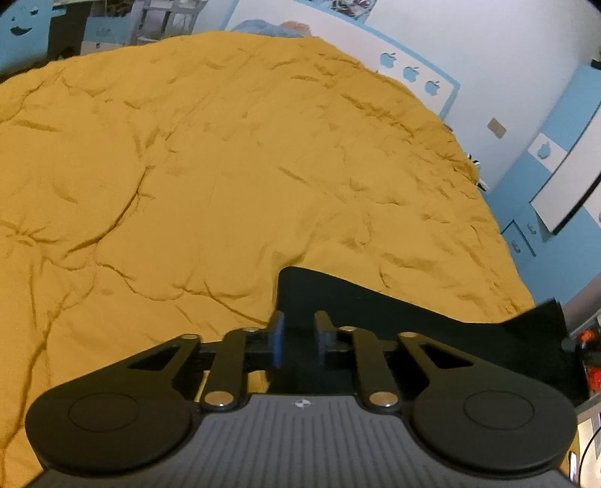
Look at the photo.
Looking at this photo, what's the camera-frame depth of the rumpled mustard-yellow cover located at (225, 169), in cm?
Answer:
40.4 cm
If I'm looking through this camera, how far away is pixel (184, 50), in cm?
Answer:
68.7 cm
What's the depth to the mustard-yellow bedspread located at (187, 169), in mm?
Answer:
370 mm
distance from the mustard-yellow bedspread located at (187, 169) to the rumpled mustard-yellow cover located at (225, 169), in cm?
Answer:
6.0 cm
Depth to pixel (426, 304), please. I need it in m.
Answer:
0.381 m
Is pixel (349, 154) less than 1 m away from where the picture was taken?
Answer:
yes
